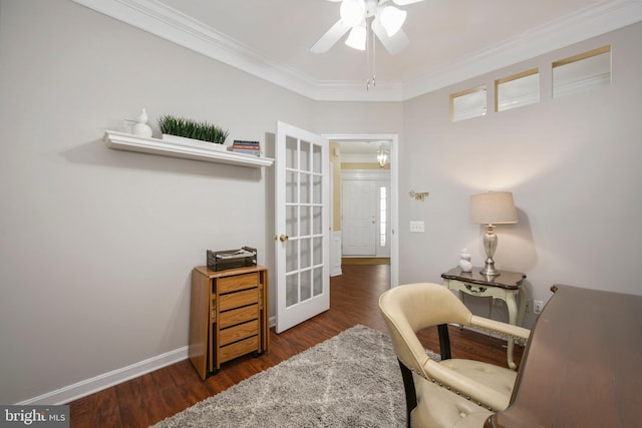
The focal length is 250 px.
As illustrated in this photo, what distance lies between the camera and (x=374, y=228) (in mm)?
6414

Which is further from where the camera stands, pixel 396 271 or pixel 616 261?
pixel 396 271

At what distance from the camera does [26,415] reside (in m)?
1.39

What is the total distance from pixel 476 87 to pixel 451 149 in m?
0.64

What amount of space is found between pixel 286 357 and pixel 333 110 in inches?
107

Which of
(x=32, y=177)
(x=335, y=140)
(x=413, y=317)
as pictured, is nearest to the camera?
(x=413, y=317)

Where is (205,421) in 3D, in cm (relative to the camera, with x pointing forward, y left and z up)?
(141, 65, -117)

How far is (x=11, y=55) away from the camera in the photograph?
1.42 m

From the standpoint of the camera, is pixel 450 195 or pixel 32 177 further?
pixel 450 195

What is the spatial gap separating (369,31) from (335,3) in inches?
18.7

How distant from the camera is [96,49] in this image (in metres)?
1.67

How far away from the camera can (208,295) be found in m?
1.83

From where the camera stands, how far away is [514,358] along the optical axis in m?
2.04

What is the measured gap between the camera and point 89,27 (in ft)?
5.41

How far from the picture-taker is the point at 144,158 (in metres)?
1.86

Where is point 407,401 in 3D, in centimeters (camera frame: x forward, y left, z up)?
(101, -35, -75)

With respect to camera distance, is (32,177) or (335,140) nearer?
(32,177)

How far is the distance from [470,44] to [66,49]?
3150 mm

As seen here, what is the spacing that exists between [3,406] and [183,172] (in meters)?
1.68

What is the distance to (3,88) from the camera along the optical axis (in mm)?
1403

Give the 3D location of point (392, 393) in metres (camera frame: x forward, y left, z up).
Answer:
(1.63, -0.47, -1.16)

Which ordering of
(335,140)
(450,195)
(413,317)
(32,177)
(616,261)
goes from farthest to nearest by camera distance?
(335,140) → (450,195) → (616,261) → (32,177) → (413,317)

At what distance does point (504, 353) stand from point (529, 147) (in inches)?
71.4
